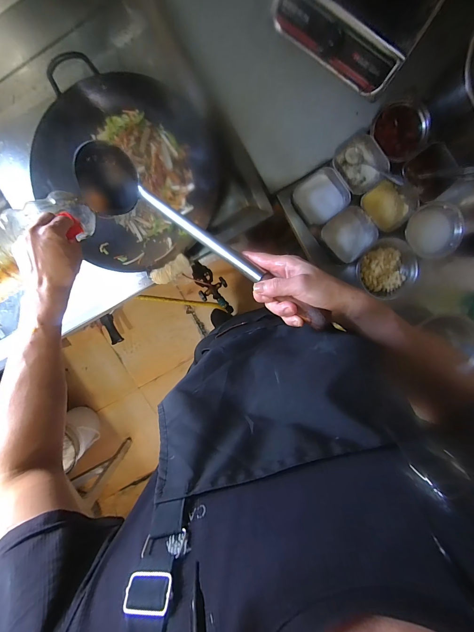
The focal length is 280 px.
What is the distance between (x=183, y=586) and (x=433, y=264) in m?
0.82

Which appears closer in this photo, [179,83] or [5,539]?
[5,539]

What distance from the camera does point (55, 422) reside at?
38.3cm

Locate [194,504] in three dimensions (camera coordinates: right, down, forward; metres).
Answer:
(-0.036, 0.157, 0.231)

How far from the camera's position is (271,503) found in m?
0.21

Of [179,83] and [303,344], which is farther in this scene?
[179,83]

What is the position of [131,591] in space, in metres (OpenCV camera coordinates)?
(-0.073, 0.191, 0.191)

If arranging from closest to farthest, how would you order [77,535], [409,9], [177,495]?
[177,495], [77,535], [409,9]

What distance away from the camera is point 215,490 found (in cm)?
23.7

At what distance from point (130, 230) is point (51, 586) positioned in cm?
64.7

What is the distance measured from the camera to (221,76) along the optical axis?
2.079 ft

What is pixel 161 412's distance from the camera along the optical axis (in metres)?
0.35

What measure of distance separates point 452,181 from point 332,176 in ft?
0.91

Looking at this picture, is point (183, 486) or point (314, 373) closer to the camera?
point (183, 486)

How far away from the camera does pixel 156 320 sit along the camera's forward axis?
1629 millimetres

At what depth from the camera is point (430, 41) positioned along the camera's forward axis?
26.81 inches

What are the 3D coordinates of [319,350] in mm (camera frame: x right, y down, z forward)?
(104, 44, 351)

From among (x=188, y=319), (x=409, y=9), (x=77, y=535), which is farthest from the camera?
(x=188, y=319)

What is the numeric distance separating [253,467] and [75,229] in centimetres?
46.2

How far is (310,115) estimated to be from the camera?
0.66m

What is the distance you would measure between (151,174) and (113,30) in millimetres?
400

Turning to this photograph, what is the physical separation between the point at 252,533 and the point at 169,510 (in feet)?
0.25

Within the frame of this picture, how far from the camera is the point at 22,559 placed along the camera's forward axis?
0.24 metres
